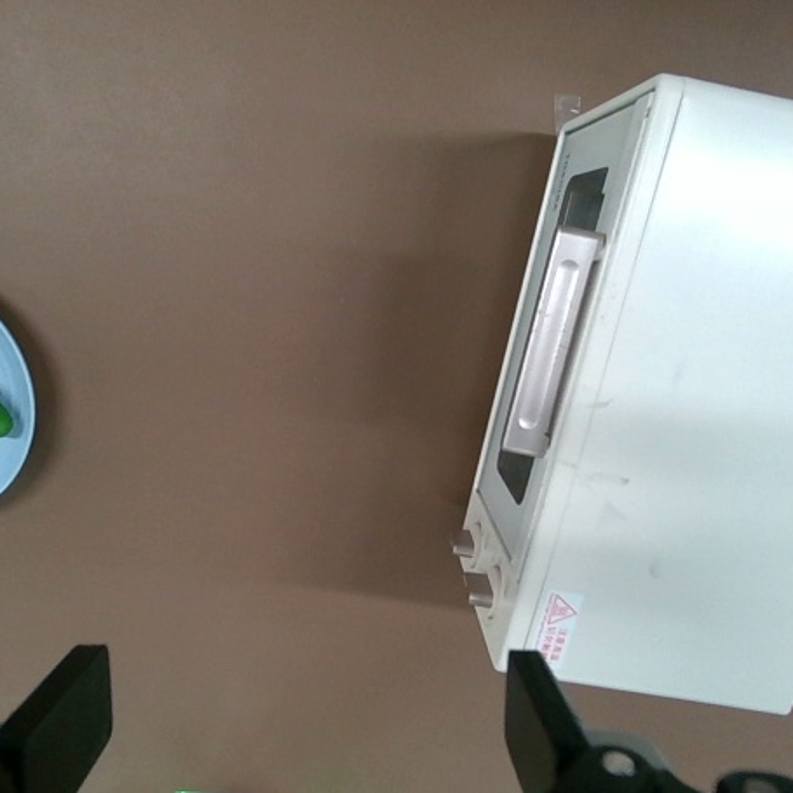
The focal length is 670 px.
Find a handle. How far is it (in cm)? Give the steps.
Position in the image: (574, 251)
Edges: (521, 454), (581, 230)
Size in pixels = √((581 − 521)² + (454 − 230)²) = 232 px
True size ≈ 13.3 cm
Depth = focal length × true size / size in pixels = 670 × 13.3 / 232 = 38.4 cm
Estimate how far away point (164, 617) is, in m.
0.639
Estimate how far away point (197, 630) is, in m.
0.644
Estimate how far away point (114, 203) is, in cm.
53.6
